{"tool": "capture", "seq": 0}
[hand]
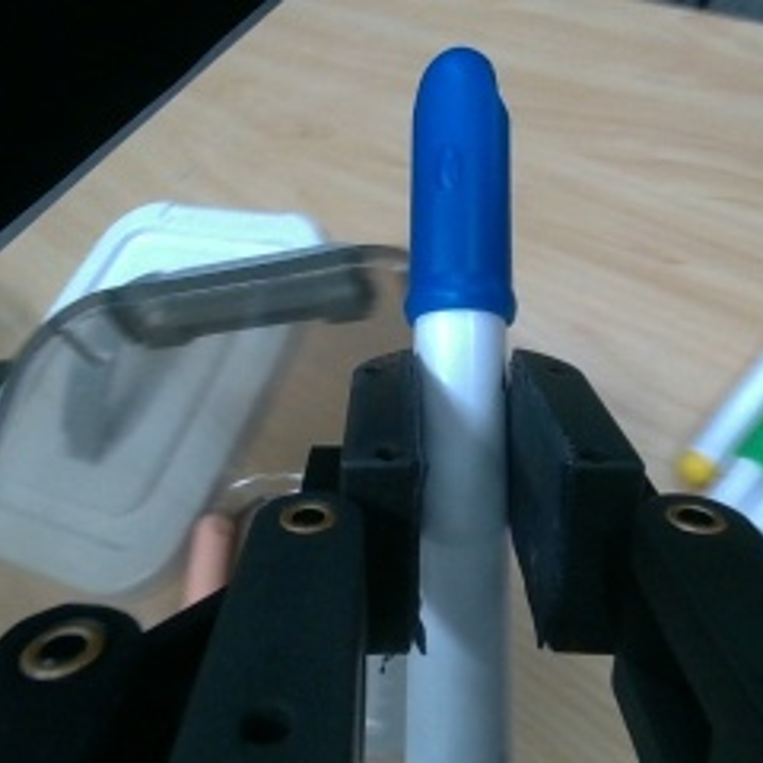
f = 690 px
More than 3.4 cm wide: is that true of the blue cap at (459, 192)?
No

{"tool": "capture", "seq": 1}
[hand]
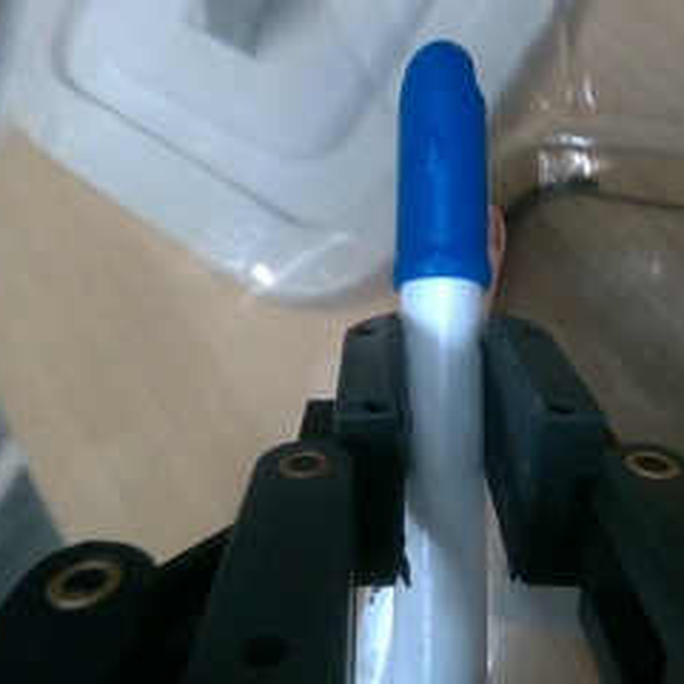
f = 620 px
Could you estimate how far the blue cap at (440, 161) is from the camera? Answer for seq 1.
Around 11.1 cm

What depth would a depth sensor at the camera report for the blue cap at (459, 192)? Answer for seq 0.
Around 11.4 cm

